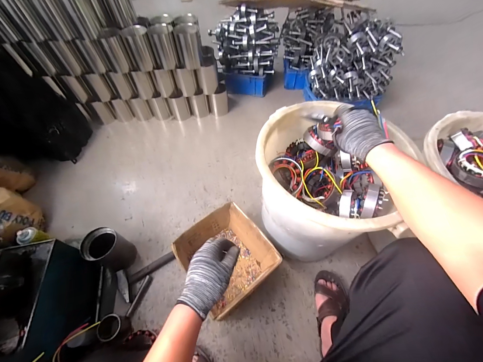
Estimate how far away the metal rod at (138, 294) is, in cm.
79.5
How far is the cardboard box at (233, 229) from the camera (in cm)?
80.9
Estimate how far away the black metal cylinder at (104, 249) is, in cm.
81.7
